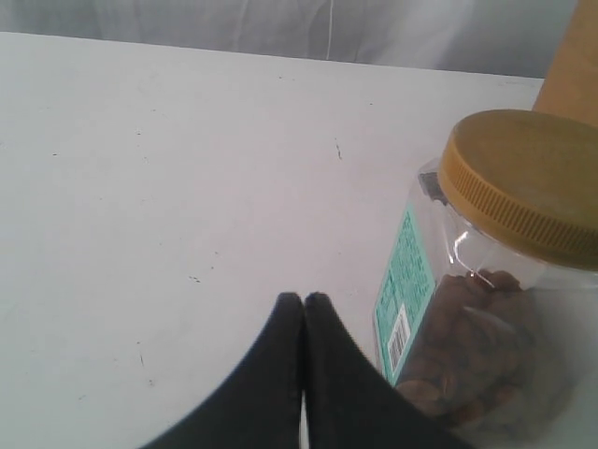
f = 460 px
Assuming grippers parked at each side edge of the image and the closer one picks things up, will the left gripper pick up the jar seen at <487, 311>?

no

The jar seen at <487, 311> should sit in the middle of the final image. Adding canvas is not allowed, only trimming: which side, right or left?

left

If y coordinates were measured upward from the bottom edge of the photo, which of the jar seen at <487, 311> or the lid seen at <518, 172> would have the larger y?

the lid

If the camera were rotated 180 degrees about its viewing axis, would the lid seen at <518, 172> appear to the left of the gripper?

yes

